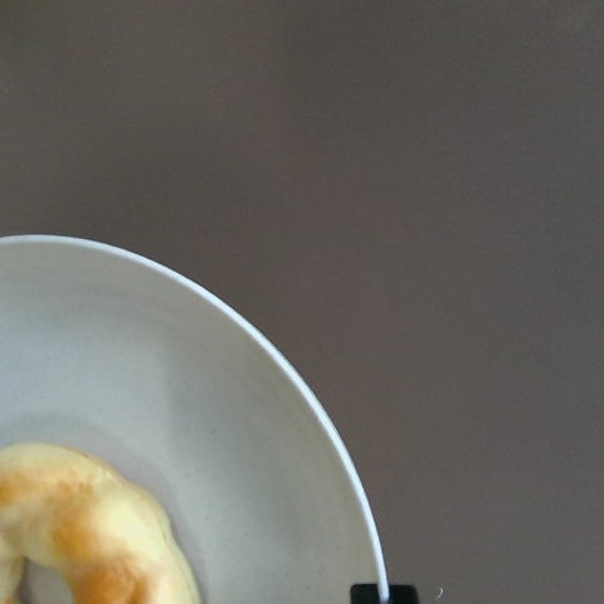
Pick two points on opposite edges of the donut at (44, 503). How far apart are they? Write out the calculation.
Actual size ≈ 4.0 cm
Opposite edges: (63, 447), (63, 578)
Size in the image = 578 − 447 = 131 px
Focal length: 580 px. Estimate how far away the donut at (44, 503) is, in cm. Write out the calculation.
Depth = focal length × actual size ÷ size in the image = 580 × 4.0 ÷ 131 = 17.7 cm
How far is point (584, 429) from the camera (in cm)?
24.4
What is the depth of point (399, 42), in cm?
26.6
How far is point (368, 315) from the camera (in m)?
0.272
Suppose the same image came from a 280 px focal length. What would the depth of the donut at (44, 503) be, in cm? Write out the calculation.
Depth = focal length × actual size ÷ size in the image = 280 × 4.0 ÷ 131 = 8.5 cm
